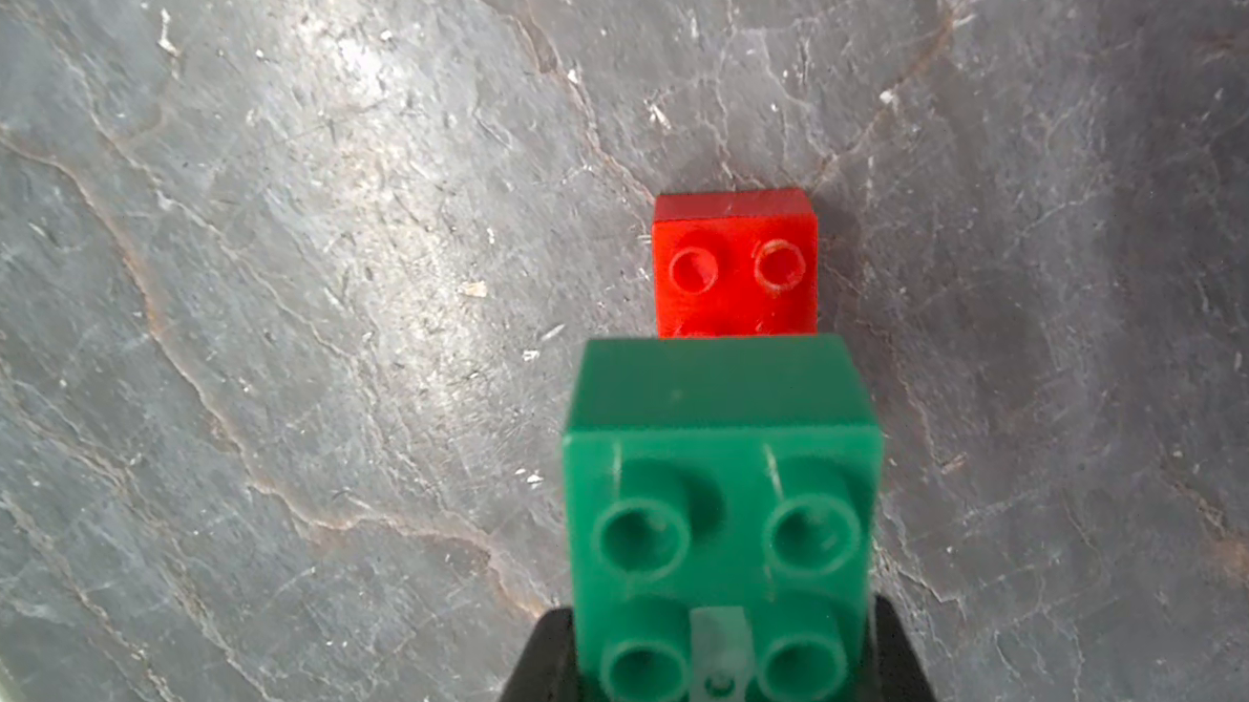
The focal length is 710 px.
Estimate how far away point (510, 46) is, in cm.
14.0
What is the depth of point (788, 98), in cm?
14.3
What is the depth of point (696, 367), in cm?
7.7
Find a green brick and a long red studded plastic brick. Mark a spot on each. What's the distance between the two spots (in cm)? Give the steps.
Green brick: pixel (721, 435), depth ~ 6.8 cm
Long red studded plastic brick: pixel (735, 243), depth ~ 13.6 cm
Gap across the image ~ 2.0 cm
Depth gap = 13.6 - 6.8 = 6.8 cm
Straight-line distance = sqrt(gap across the image**2 + depth gap**2) = sqrt(2.0**2 + 6.8**2) = 7.1 cm
